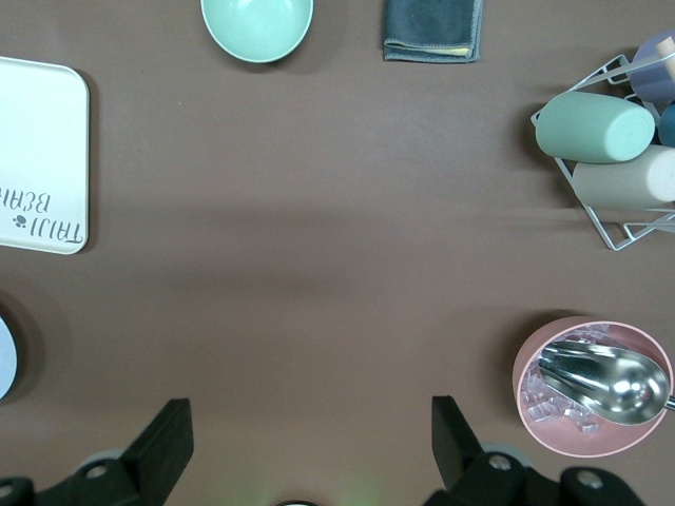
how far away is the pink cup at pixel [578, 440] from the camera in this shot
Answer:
approximately 56.4 cm
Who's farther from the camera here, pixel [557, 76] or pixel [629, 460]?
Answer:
pixel [629, 460]
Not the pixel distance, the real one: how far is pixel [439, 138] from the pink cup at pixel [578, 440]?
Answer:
approximately 46.2 cm
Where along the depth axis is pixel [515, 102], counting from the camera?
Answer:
approximately 54.2 cm
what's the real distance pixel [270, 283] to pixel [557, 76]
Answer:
approximately 48.6 cm
